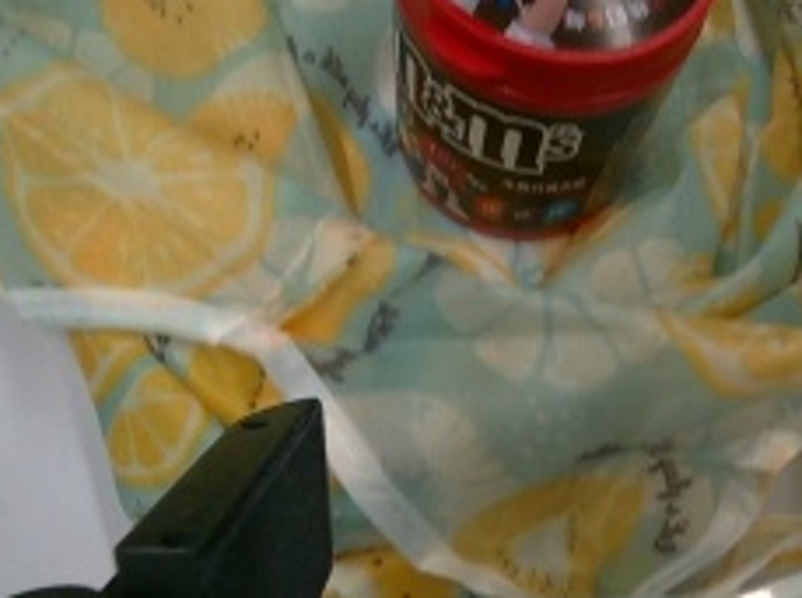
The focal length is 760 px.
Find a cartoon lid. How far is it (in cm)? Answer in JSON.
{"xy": [565, 12], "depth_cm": 13.5}
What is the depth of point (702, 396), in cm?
13.0
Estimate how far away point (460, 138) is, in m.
0.164
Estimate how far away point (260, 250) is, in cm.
14.6
